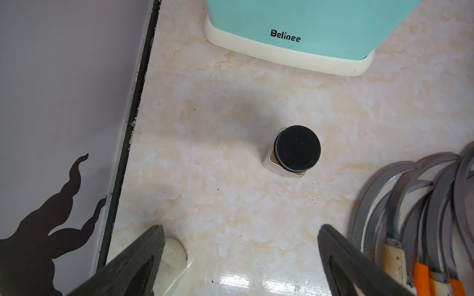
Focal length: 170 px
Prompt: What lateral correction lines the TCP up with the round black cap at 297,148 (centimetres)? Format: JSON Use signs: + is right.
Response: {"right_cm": 5.5}

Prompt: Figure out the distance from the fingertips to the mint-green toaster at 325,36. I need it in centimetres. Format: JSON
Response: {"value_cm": 24.5}

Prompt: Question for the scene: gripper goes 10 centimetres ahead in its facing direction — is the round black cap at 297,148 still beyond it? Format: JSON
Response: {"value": false}

